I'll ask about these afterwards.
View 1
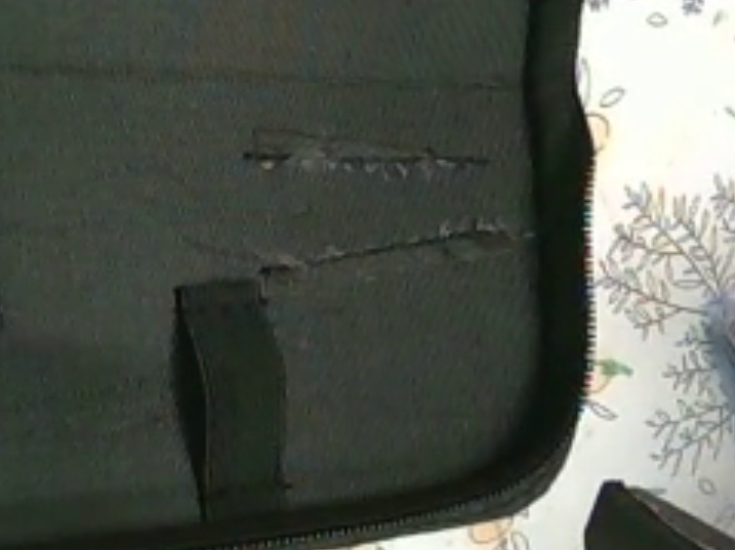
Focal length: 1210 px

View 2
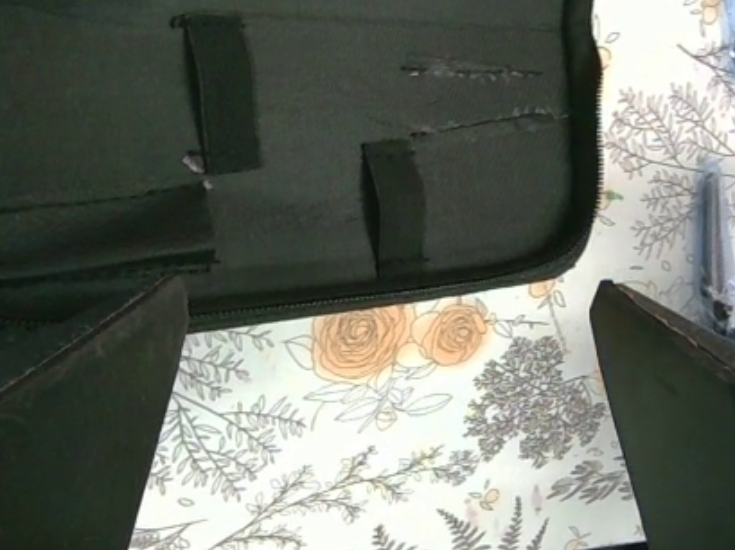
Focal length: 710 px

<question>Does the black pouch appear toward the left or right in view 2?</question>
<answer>Left.</answer>
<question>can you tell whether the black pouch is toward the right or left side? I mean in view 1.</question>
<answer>Left.</answer>
